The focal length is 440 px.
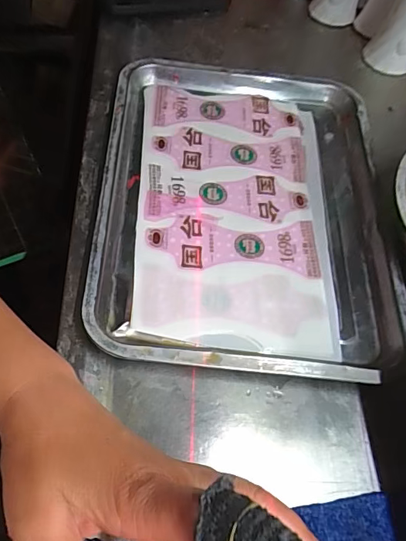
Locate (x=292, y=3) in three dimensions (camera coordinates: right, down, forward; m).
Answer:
(0.113, -0.354, 0.673)

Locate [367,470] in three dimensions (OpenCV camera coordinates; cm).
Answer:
(11.6, 14.4, 31.6)

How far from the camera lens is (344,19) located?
2.105ft

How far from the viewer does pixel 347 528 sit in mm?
289

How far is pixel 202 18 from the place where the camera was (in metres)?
0.587

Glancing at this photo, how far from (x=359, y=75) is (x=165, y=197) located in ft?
1.109

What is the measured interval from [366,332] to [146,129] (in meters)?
0.286

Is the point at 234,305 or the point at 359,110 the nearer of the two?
the point at 234,305

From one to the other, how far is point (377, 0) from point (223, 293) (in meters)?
0.452

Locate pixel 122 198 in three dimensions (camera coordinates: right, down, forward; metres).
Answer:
(-0.074, -0.063, 0.404)

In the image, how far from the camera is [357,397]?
349 mm

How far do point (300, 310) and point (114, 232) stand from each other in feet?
0.550

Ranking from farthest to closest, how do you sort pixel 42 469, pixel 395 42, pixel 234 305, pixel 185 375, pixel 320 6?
1. pixel 320 6
2. pixel 395 42
3. pixel 234 305
4. pixel 185 375
5. pixel 42 469

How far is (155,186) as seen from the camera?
16.72 inches

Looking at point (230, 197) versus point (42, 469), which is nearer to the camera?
point (42, 469)

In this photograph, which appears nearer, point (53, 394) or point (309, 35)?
point (53, 394)

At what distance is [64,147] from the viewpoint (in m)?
1.225

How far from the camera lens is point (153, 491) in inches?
6.47

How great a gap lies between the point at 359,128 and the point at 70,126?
96.2 cm

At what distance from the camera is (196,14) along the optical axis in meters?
0.585

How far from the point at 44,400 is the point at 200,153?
0.322 metres

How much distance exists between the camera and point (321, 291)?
1.283ft

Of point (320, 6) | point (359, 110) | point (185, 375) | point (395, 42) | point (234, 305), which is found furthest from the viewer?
point (320, 6)
